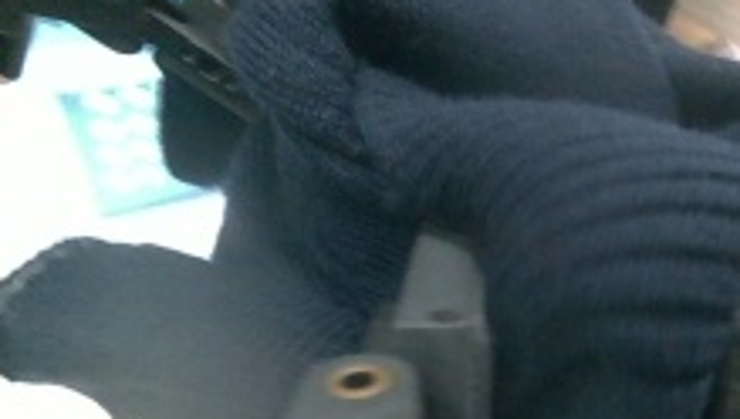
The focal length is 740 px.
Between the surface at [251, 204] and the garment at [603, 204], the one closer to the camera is the garment at [603, 204].
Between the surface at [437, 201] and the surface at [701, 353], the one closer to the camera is the surface at [701, 353].
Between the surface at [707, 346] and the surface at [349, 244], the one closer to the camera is the surface at [707, 346].
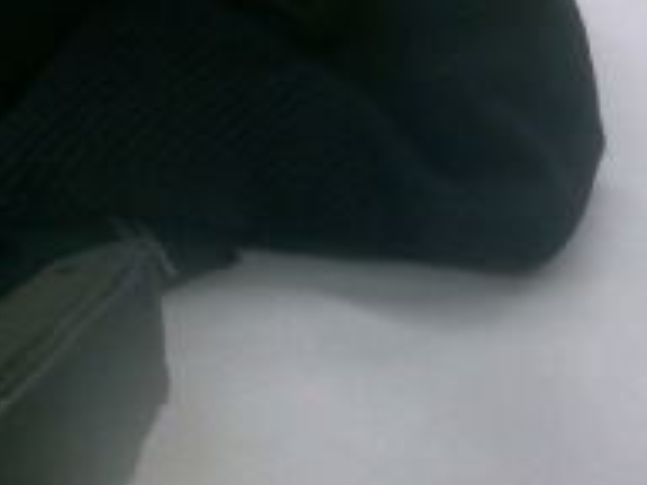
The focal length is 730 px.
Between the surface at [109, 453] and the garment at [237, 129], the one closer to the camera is the surface at [109, 453].
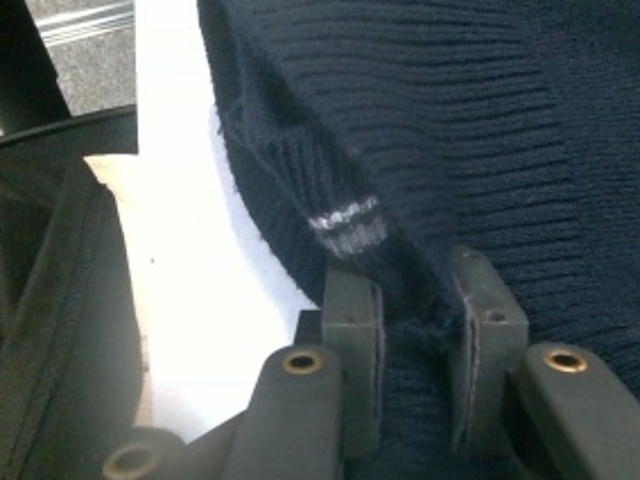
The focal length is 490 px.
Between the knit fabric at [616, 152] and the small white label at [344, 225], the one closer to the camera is the small white label.
